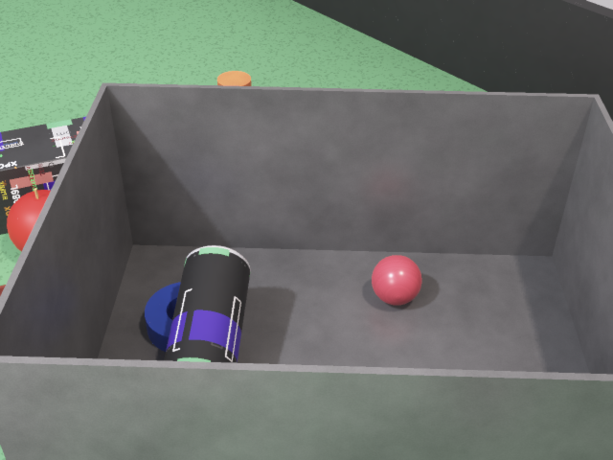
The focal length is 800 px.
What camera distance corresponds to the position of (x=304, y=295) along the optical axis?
69.7 cm

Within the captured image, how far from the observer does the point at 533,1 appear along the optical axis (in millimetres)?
887

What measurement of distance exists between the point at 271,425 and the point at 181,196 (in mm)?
319

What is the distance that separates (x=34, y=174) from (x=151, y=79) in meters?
0.31

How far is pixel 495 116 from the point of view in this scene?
651 millimetres

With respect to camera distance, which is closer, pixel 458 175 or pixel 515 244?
pixel 458 175

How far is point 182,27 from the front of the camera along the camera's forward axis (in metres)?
1.13

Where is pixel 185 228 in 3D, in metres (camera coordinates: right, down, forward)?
(-0.111, -0.001, 0.734)

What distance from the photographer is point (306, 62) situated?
1046 mm

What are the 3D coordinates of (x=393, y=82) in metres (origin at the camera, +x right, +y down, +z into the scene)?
(0.109, -0.185, 1.006)

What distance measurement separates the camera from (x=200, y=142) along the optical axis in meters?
0.68

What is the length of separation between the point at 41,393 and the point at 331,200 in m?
0.34

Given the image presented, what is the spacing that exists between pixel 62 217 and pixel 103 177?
0.345ft

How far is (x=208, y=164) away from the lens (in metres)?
0.69

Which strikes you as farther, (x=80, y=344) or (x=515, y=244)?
(x=515, y=244)

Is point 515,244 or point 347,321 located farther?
point 515,244

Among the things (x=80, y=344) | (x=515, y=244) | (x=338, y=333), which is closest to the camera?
(x=80, y=344)

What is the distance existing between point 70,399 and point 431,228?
392 mm

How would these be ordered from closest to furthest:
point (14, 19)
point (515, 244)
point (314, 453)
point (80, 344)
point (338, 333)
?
1. point (314, 453)
2. point (80, 344)
3. point (338, 333)
4. point (515, 244)
5. point (14, 19)

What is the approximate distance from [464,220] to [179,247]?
0.863ft

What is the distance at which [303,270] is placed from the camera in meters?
0.72

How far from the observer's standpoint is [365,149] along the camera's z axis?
2.214 ft

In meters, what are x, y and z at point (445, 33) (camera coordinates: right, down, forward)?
(0.175, -0.247, 1.002)
